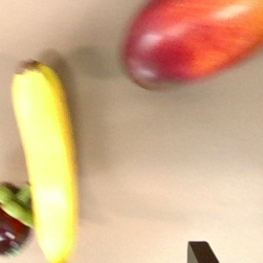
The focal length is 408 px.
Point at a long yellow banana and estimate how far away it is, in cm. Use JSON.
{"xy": [45, 162], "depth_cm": 33.7}
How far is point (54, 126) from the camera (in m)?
0.318
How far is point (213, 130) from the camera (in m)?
0.346
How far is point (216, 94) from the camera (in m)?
0.327
